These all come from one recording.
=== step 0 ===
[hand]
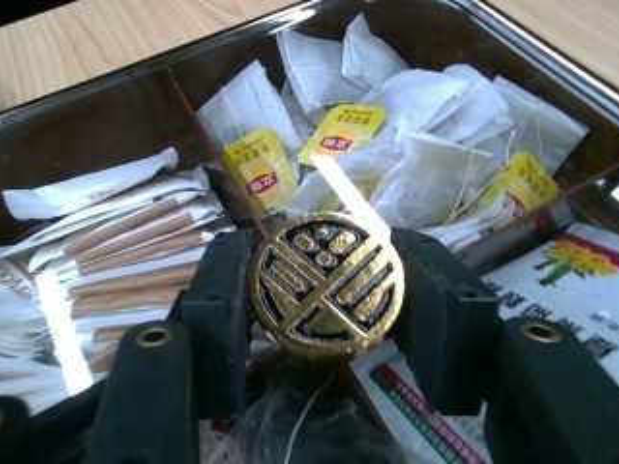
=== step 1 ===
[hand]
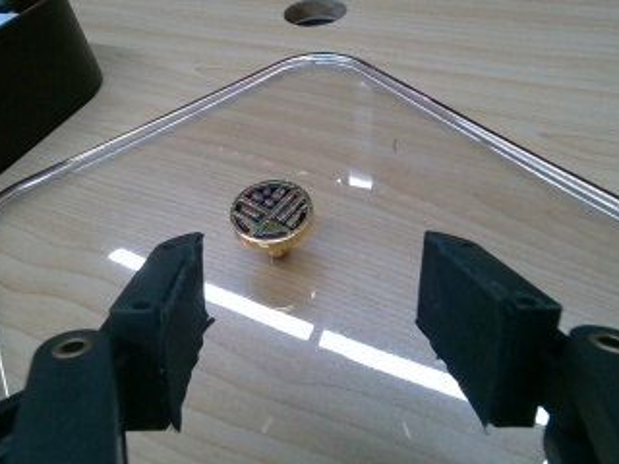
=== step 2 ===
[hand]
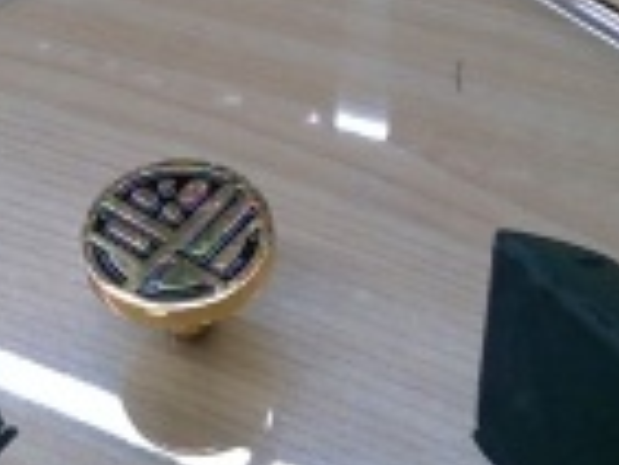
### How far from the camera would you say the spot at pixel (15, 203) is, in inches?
7.9

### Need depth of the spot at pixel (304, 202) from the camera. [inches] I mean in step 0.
5.5

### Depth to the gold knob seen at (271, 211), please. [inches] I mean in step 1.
6.4

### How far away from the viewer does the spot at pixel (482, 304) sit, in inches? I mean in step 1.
3.1

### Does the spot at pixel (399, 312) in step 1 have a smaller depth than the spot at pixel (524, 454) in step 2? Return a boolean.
False

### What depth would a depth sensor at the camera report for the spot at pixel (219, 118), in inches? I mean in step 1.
9.9

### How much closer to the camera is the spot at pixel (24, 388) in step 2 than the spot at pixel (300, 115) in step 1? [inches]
3.0

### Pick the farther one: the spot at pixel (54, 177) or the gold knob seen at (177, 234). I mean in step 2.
spot at pixel (54, 177)

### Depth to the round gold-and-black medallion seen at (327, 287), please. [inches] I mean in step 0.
3.4

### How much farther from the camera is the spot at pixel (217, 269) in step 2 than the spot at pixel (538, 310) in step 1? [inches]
3.3

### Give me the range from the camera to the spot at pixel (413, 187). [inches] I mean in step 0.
5.8

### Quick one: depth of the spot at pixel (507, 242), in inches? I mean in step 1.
7.3

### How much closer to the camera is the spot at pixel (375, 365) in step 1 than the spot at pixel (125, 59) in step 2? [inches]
3.1

